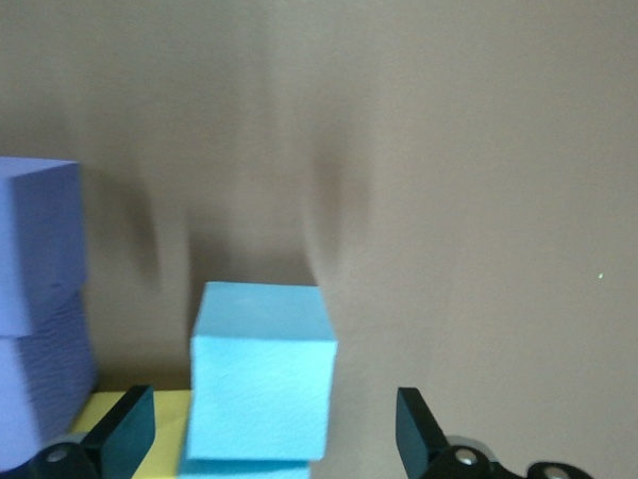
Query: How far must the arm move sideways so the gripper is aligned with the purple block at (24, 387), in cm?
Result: Taken left-right from the claw, the purple block at (24, 387) is located 9.7 cm left.
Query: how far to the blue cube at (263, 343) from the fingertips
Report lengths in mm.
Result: From the end effector fingertips to the blue cube at (263, 343) it is 31 mm.
